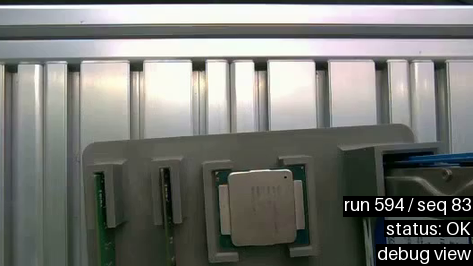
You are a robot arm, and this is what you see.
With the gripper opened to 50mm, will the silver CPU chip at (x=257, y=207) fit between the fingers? yes
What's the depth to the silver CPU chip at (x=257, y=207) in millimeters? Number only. 201
